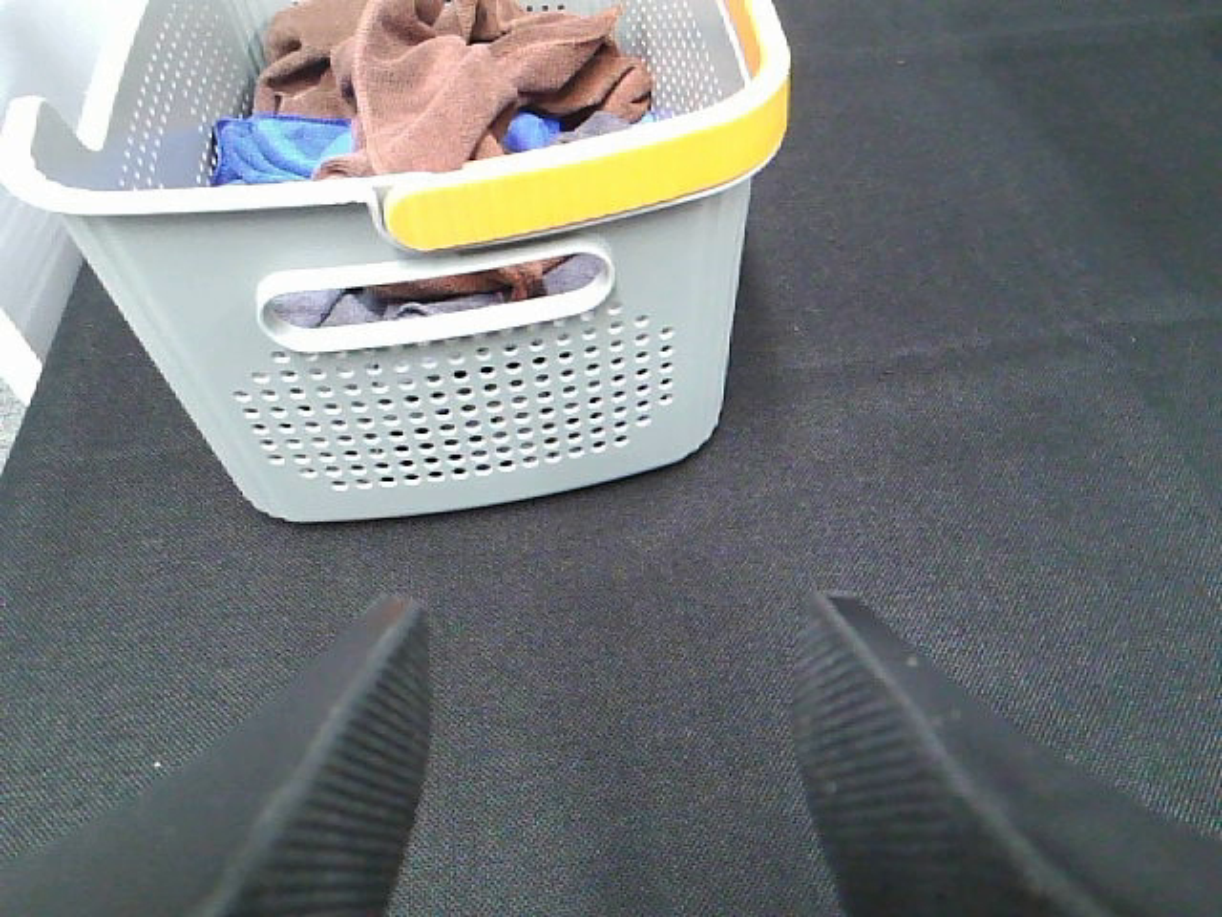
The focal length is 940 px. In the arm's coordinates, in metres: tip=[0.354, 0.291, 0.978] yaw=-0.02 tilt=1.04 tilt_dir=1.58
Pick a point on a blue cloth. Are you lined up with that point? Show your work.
Blue cloth: pixel (270, 144)
Going straight down, the gripper lands: below the picture
Gap right in the picture ≈ -0.177 m
Gap up in the picture ≈ 0.366 m
Picture right, in the arm's axes = (cos(yaw), sin(yaw)) = (cos(-0.02), sin(-0.02)) = (1.000, -0.020)
Picture up, in the arm's axes = (-sin(yaw), cos(yaw)) = (0.020, 1.000)
Move = gap right · picture right + gap up · picture up = -0.177 · (1.000, -0.020) + 0.366 · (0.020, 1.000) = (-0.170, 0.370) m
Goal = tip + move = (0.354, 0.291) + (-0.170, 0.370) = (0.184, 0.661) m
Length of the move = √((-0.170)² + 0.370²) = 0.407 m
Lined up (within 0.02 m)? 0.407 ≥ 0.02, so no
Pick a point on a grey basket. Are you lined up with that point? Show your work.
Grey basket: pixel (480, 402)
Going straight down, the gripper lands: below the picture
Gap right in the picture ≈ -0.055 m
Gap up in the picture ≈ 0.187 m
Picture right, in the arm's axes = (cos(yaw), sin(yaw)) = (cos(-0.02), sin(-0.02)) = (1.000, -0.020)
Picture up, in the arm's axes = (-sin(yaw), cos(yaw)) = (0.020, 1.000)
Move = gap right · picture right + gap up · picture up = -0.055 · (1.000, -0.020) + 0.187 · (0.020, 1.000) = (-0.051, 0.188) m
Goal = tip + move = (0.354, 0.291) + (-0.051, 0.188) = (0.303, 0.479) m
Length of the move = √((-0.051)² + 0.188²) = 0.195 m
Lined up (within 0.02 m)? 0.195 ≥ 0.02, so no
